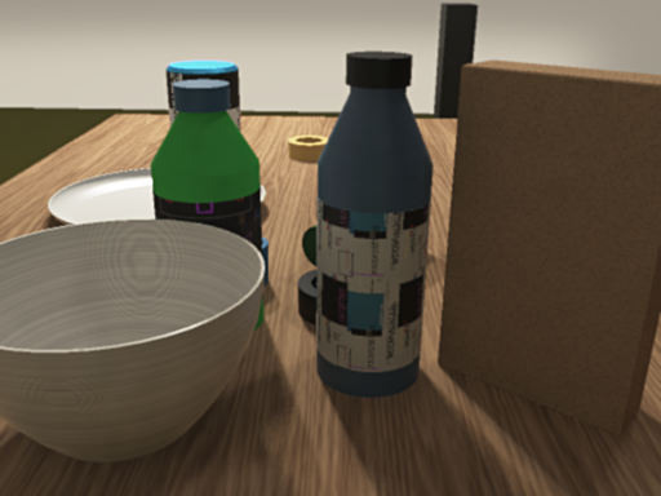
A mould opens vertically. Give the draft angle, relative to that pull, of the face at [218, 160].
around 32 deg
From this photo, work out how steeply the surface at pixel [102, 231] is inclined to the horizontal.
around 86 deg
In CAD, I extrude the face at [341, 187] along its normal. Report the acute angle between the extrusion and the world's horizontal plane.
around 0 deg
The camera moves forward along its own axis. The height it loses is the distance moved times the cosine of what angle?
around 68 deg
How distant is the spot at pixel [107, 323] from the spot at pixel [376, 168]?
around 7 inches
